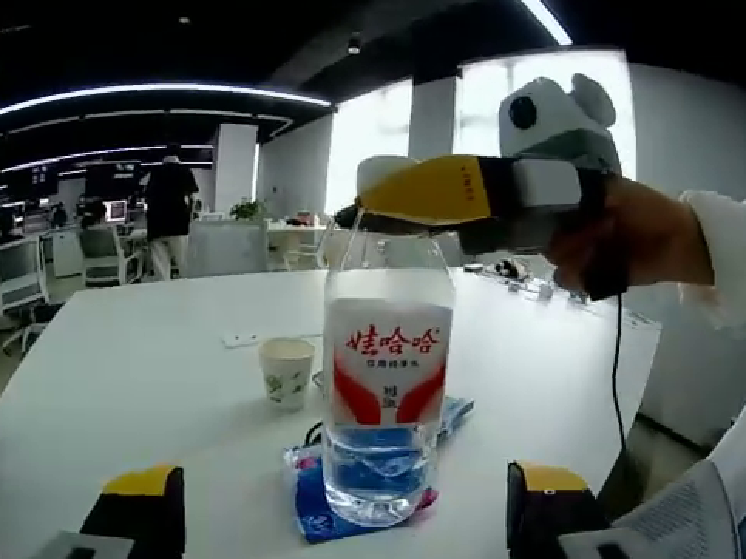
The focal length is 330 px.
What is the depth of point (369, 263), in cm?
12.8
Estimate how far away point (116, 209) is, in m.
2.70
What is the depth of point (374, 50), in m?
2.62
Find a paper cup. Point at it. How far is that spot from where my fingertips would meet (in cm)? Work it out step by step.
Where the fingertips would meet: at (338, 450), depth ~ 12.4 cm
Paper cup: at (289, 382), depth ~ 39.9 cm
Forward = object depth - fingertip depth = 39.9 - 12.4 = 27.5 cm
Right of the fingertips ~ -6.6 cm
Down from the fingertips ~ 2.1 cm
Total distance = sqrt(forward**2 + right**2 + down**2) = sqrt(27.5**2 + (-6.6)**2 + 2.1**2) = 28.4 cm
